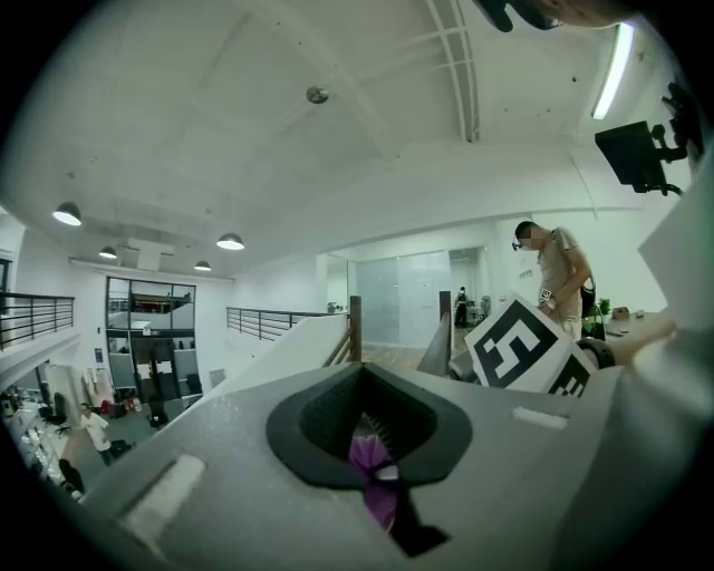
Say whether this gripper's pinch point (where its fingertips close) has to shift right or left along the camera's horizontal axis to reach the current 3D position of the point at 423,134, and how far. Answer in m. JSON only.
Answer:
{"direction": "right", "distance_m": 0.961}

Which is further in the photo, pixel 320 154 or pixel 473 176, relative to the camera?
pixel 320 154

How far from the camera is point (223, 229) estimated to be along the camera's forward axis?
12.707 ft

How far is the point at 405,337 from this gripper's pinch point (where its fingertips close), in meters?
4.18

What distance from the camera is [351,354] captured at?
2.49 meters

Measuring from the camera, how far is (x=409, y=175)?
7.182ft

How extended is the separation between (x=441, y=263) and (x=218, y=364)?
8289 millimetres

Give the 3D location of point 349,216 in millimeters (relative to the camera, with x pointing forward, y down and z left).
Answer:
(2668, -1041, 152)

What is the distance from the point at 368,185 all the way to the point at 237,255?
4.83 metres

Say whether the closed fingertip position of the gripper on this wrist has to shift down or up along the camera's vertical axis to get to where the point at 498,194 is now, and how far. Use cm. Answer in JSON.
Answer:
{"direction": "up", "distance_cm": 109.1}

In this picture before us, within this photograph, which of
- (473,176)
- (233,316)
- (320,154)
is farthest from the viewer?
(233,316)

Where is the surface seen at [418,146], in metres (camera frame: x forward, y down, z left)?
(2.120, -2.075, -0.932)

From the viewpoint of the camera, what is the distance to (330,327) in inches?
88.77

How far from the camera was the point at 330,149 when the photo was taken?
7.593ft

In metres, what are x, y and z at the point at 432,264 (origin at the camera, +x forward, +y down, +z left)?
(3.734, -0.349, -1.719)

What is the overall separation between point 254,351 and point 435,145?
625.3 centimetres

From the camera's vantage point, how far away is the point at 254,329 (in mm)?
4350

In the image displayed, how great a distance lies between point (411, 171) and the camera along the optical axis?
2.18 metres

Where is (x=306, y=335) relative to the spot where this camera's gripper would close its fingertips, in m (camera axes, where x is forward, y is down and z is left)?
(1.774, 0.606, 0.633)

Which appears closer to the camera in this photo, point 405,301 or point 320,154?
point 320,154

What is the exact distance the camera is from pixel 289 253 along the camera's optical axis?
3382mm

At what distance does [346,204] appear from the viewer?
2.72 metres

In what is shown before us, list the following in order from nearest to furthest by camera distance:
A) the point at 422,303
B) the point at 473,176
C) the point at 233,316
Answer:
the point at 473,176, the point at 422,303, the point at 233,316

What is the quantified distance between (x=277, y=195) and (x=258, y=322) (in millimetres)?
3422

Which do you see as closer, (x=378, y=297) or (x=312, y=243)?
(x=312, y=243)

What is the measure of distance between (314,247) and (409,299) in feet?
8.21

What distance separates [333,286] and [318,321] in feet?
8.02
